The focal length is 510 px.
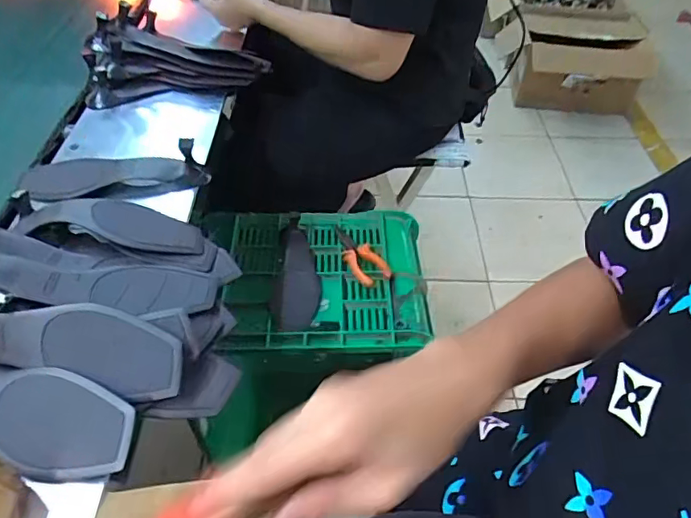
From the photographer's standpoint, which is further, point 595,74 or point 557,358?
point 595,74

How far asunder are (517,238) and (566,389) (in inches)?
56.36

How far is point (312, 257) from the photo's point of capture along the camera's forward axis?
0.88 meters

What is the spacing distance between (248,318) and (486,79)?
67.0 cm

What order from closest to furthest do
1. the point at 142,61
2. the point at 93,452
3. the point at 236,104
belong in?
1. the point at 93,452
2. the point at 142,61
3. the point at 236,104

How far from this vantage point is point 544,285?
40.3 centimetres

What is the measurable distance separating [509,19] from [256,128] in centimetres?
211.2

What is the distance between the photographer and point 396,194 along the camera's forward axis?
1.16 metres

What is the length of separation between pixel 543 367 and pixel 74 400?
1.219ft

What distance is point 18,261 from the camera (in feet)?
1.58

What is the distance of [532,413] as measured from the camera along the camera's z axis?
1.308 feet

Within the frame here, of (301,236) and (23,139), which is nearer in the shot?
(23,139)

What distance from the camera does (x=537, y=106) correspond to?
2.27 m

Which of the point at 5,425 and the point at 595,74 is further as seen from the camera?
the point at 595,74

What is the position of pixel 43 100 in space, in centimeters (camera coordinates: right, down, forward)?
(-45.0, -23.6, 77.8)

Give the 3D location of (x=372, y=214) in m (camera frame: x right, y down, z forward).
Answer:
(0.049, -0.082, 0.939)

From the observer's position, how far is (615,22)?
7.842ft

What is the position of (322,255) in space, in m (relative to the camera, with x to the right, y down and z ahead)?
(-0.039, -0.006, 0.887)

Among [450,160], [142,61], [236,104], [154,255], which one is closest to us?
[154,255]

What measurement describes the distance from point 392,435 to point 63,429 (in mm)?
296

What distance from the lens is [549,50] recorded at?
221.5 centimetres

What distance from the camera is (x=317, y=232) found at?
924 millimetres

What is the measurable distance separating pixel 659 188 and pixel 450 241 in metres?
1.38
